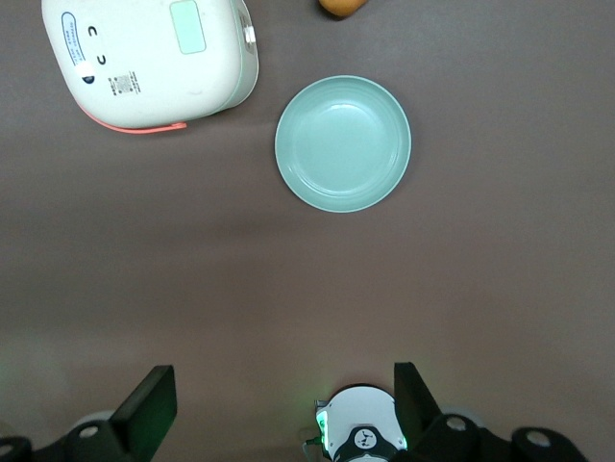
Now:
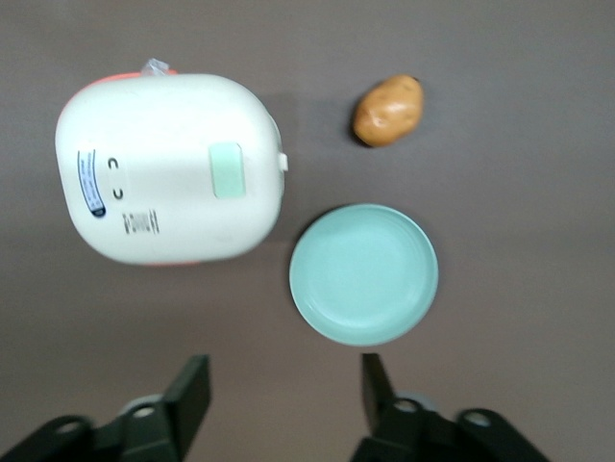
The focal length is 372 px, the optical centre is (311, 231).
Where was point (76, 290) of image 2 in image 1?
[96, 183]
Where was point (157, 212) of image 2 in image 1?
[135, 73]
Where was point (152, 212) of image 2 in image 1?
[132, 73]
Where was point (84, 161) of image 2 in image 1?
[68, 31]
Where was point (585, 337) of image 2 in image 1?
[561, 194]
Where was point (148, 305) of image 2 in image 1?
[158, 192]
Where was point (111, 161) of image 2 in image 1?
[91, 29]
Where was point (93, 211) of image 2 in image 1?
[84, 78]
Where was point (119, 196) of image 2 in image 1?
[103, 62]
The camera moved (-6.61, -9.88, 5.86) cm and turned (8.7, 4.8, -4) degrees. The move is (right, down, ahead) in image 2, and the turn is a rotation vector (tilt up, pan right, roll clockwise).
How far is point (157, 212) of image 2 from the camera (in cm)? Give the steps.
Same point in image 1: (135, 73)
Lens distortion: small
With the camera's turn undone = (135, 73) rotated by (-8.7, -4.8, 4) degrees = (116, 118)
Shift in y = 118 − 212 = -94 px
Pixels from centre = 118 − 231 = -113 px
Depth = (focal length × move down − pixels from centre × move ahead) / shift = (372 × (-9.88) − (-113) × 5.86) / (-94) = (-3675.36 − (-662.18)) / (-94) = -3013.18 / (-94) = 32.1 cm
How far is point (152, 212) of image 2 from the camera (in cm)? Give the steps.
Same point in image 1: (132, 73)
Lens distortion: small
With the camera's turn undone = (132, 73) rotated by (-8.7, -4.8, 4) degrees = (113, 118)
Shift in y = 118 − 212 = -94 px
Pixels from centre = 118 − 231 = -113 px
Depth = (focal length × move down − pixels from centre × move ahead) / shift = (372 × (-9.88) − (-113) × 5.86) / (-94) = (-3675.36 − (-662.18)) / (-94) = -3013.18 / (-94) = 32.1 cm
